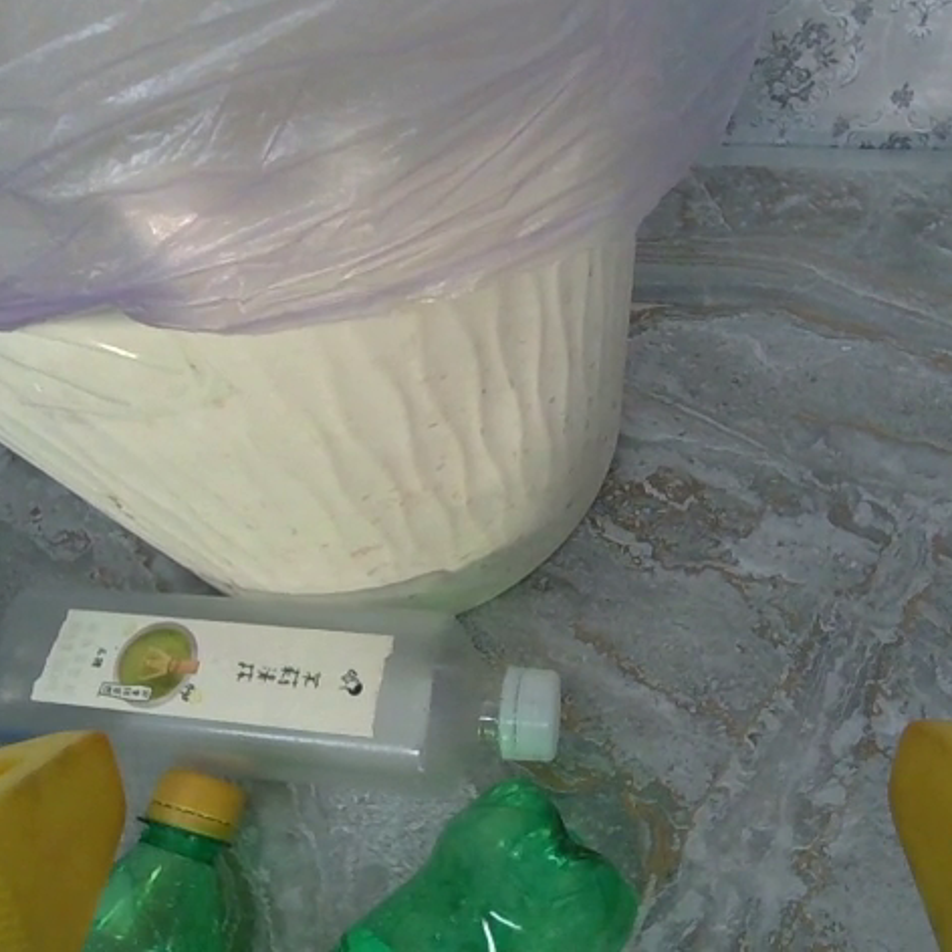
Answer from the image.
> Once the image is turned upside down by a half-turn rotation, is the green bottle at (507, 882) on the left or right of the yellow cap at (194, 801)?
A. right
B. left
B. left
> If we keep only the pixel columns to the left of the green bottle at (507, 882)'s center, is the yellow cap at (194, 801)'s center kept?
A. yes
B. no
A. yes
